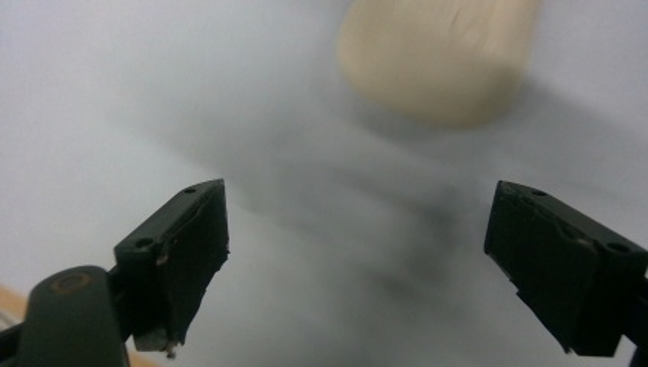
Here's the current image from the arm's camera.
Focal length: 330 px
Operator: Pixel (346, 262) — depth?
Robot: 12.5 cm
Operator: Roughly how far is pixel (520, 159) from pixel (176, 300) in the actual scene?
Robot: 11.2 cm
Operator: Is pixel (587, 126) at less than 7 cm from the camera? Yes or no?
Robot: no
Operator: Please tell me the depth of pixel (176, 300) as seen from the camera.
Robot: 6.3 cm
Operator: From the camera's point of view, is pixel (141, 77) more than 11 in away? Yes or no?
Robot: no
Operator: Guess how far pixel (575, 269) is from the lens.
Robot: 6.4 cm
